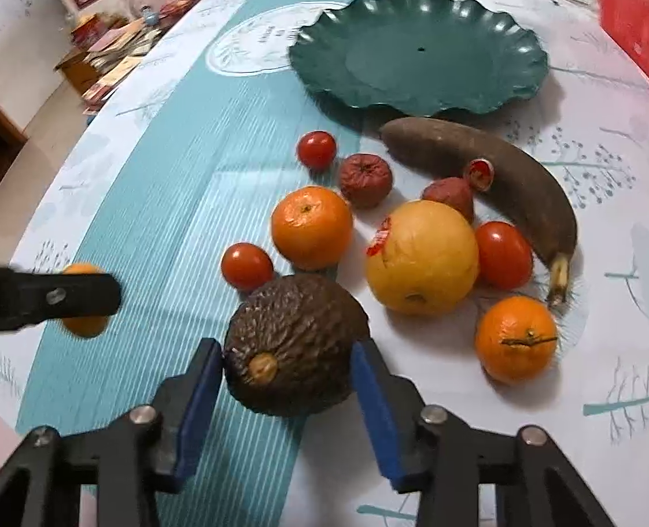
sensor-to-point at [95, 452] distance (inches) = 2.3
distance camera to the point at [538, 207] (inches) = 6.5
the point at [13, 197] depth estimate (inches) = 71.1
